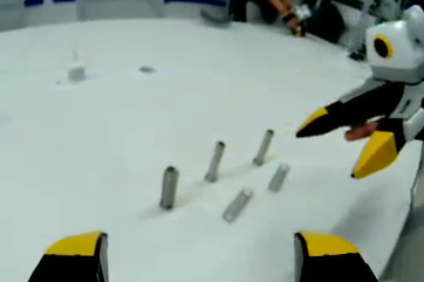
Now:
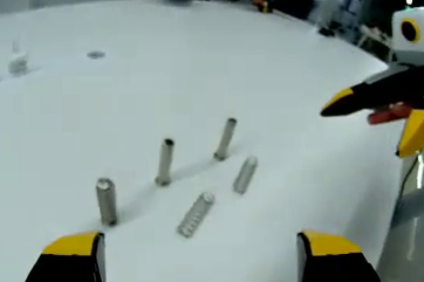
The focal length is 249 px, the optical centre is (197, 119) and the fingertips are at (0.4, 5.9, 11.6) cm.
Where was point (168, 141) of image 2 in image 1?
[220, 143]
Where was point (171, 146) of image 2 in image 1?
[223, 148]
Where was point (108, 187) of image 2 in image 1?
[173, 175]
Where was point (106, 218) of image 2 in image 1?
[164, 202]
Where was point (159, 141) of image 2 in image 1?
[212, 143]
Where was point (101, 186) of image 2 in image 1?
[168, 173]
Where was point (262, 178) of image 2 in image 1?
[294, 181]
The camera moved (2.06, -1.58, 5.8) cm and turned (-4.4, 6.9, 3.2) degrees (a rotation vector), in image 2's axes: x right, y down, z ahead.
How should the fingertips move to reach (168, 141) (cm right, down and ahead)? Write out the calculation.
Match in image 1: (220, 143)
Lens distortion: small
Without the rotation = (220, 143) rotated by (4.4, -6.9, -3.2) degrees = (191, 123)
Parallax in x = 191 - 168 = 23 px
Pixels from centre = 191 - 197 = -6 px
Depth = (focal length * move right - pixels from centre * move ahead) / parallax = (249 * 2.06 - (-6) * 5.8) / 23 = (512.94 - (-34.8)) / 23 = 547.74 / 23 = 23.8 cm
Right of the camera = (x - centre x) * depth / focal length = (168 - 197) * 23.8 / 249 = -2.8 cm
Down from the camera = (y - centre y) * depth / focal length = (141 - 119) * 23.8 / 249 = 2.1 cm
Offset = (right, down, depth) - fingertips = (-2.8, 2.1, 23.8) - (0.4, 5.9, 11.6) = (-3.2, -3.8, 12.2) cm
If I closed now, would that point be between the fingertips? no
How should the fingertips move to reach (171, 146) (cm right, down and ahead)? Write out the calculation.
Match in image 1: (223, 148)
Lens distortion: small
Without the rotation = (223, 148) rotated by (4.4, -6.9, -3.2) degrees = (194, 128)
Parallax in x = 194 - 171 = 23 px
Pixels from centre = 194 - 197 = -3 px
Depth = (focal length * move right - pixels from centre * move ahead) / parallax = (249 * 2.06 - (-3) * 5.8) / 23 = (512.94 - (-17.4)) / 23 = 530.34 / 23 = 23.1 cm
Right of the camera = (x - centre x) * depth / focal length = (171 - 197) * 23.1 / 249 = -2.4 cm
Down from the camera = (y - centre y) * depth / focal length = (146 - 119) * 23.1 / 249 = 2.5 cm
Offset = (right, down, depth) - fingertips = (-2.4, 2.5, 23.1) - (0.4, 5.9, 11.6) = (-2.8, -3.4, 11.5) cm
If I closed now, would that point be between the fingertips? no
